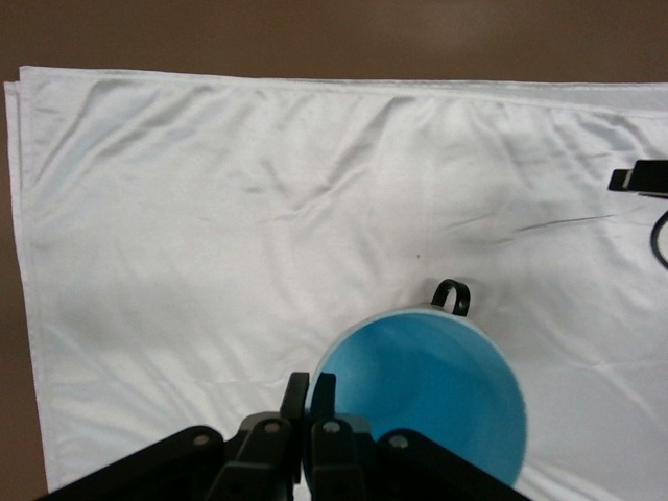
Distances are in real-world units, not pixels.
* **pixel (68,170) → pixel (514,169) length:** 508 millimeters
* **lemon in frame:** no
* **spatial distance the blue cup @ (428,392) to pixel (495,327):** 353 millimeters
